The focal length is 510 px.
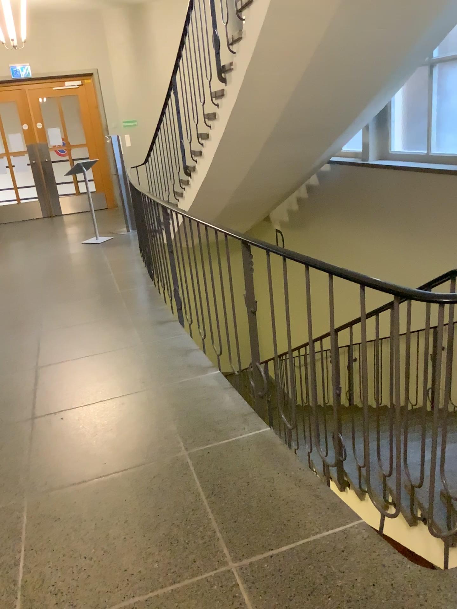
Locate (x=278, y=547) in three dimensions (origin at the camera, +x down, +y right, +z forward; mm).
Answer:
(857, 175, 1736)

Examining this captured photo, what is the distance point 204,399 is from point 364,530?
1.16m

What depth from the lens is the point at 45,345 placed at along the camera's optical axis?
12.1ft

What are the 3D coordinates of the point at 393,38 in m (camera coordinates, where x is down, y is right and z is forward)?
(-1.76, 1.12, 3.42)

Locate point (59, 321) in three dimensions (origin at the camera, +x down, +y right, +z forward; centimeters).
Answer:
(19, -137, 412)

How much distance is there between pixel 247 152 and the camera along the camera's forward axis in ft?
15.5

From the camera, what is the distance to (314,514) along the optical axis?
6.10 ft

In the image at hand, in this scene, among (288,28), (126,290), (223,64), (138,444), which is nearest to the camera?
(138,444)

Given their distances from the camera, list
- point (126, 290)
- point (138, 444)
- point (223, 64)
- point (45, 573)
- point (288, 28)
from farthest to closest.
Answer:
1. point (126, 290)
2. point (223, 64)
3. point (288, 28)
4. point (138, 444)
5. point (45, 573)

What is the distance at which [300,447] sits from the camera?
3.56 meters

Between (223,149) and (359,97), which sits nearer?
(359,97)

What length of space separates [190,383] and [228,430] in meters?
0.55

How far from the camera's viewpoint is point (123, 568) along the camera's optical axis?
5.64ft

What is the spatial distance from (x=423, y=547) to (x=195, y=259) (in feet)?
6.17

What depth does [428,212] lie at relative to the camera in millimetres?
4621

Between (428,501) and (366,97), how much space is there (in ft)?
10.8

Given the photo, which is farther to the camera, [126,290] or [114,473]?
[126,290]

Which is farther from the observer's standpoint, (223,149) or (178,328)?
(223,149)

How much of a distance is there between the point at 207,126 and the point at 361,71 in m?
1.47

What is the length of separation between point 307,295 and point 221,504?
881 millimetres

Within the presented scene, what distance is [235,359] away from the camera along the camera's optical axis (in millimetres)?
2744

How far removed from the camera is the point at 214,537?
1.81m

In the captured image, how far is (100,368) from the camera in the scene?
3217 mm
